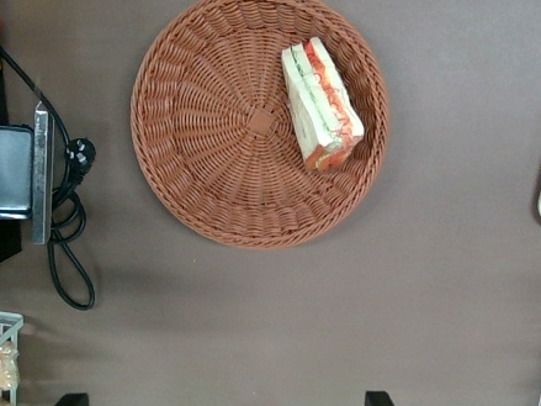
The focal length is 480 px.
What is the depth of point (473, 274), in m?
0.64
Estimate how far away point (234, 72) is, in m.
0.56
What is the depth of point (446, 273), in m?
0.64
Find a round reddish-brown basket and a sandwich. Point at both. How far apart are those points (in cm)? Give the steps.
Round reddish-brown basket: at (210, 124), depth ≈ 57.6 cm
Sandwich: at (322, 104), depth ≈ 49.1 cm
Gap across the image ≈ 13.0 cm
Depth gap = 57.6 − 49.1 = 8.5 cm
Total distance = √(gap across the image² + depth gap²) = √(13.0² + 8.5²) = 15.5 cm
